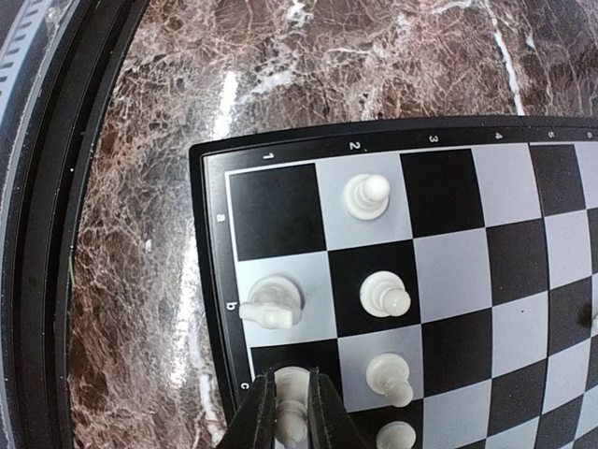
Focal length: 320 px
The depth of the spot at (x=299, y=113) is 13.1 centimetres.
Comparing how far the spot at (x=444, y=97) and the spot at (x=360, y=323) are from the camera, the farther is the spot at (x=444, y=97).
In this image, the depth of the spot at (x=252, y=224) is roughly 11.2 centimetres.
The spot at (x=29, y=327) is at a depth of 13.1 centimetres.
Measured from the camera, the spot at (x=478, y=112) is 12.7 centimetres away.
